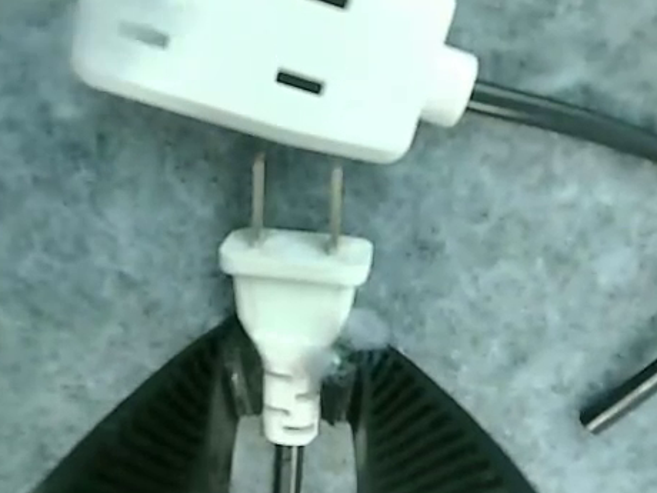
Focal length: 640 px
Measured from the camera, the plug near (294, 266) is 10 centimetres away.
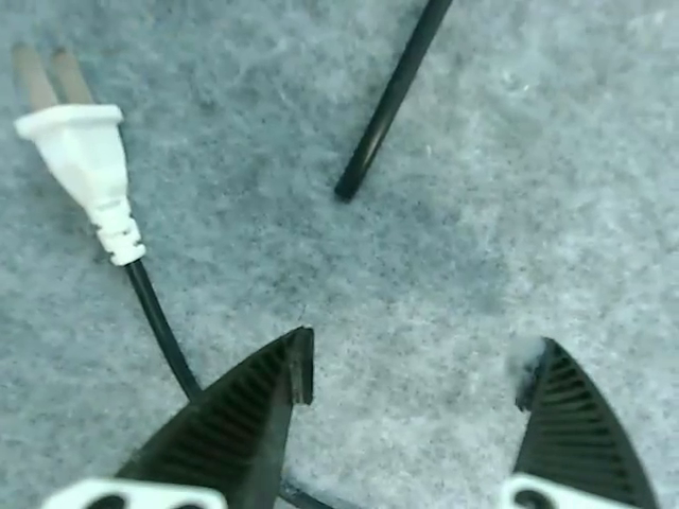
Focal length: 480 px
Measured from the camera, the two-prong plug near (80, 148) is 11 centimetres away.
